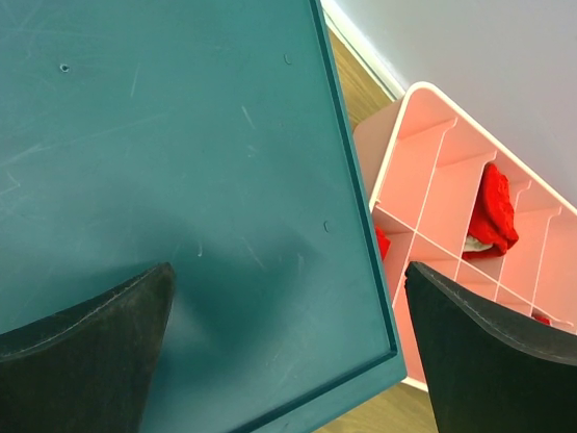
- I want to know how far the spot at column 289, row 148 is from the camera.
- approx. 18.5 centimeters
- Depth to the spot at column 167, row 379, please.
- approx. 15.1 centimeters
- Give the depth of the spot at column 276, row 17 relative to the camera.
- approx. 18.8 centimeters
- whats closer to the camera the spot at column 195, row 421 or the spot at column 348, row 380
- the spot at column 195, row 421
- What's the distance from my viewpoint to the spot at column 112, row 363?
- approx. 10.4 centimeters
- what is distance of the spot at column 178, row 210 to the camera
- approx. 15.9 centimeters
